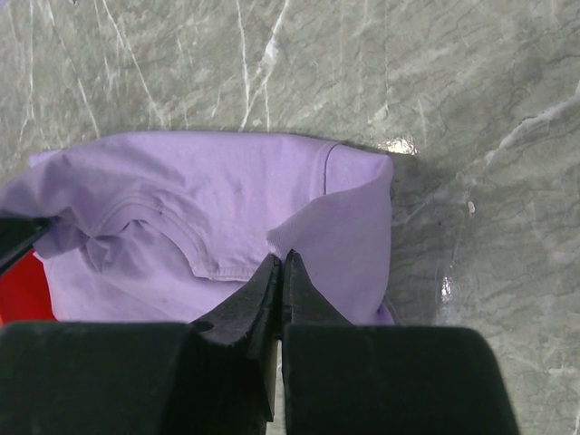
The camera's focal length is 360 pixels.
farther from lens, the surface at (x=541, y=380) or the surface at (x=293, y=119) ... The surface at (x=293, y=119).
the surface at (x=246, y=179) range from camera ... 30 cm.
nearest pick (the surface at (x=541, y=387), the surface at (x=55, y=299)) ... The surface at (x=541, y=387).
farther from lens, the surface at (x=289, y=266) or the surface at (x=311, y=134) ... The surface at (x=311, y=134).
